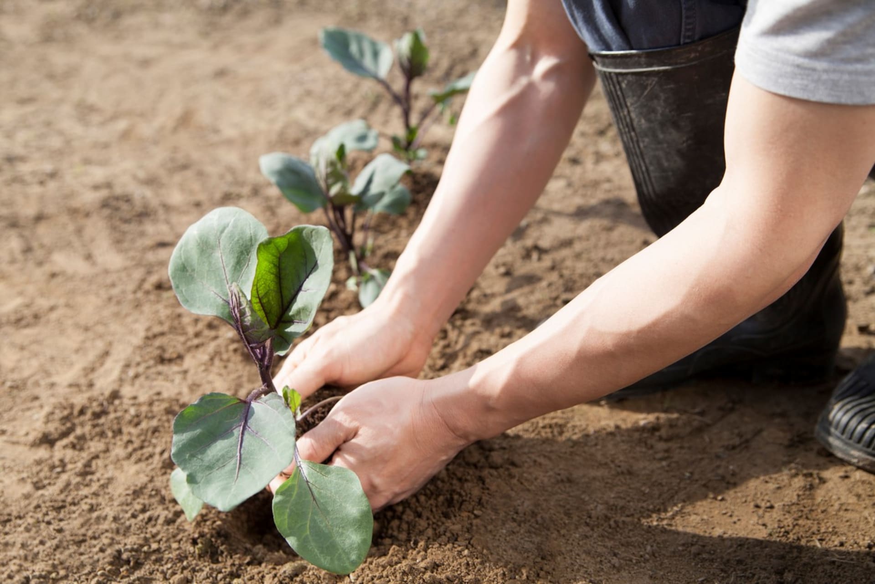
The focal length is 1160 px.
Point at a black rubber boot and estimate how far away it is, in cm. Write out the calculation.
Position in the image: (683, 179)
Edge pixels: (641, 51), (788, 379)
Apparent span = √((788 − 641)² + (379 − 51)²) = 359 px
True span ≈ 34.0 cm
Distance from the camera = focal length × true span / apparent span = 1160 × 34.0 / 359 = 109.9 cm
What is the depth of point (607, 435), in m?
1.14
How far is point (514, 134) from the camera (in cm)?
110.8
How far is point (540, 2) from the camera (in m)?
1.09
